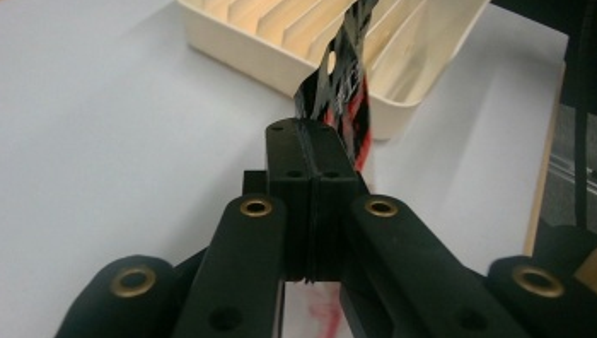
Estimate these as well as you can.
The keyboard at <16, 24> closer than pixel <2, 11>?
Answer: keyboard not found
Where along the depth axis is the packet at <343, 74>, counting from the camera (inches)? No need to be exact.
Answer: approximately 5 inches
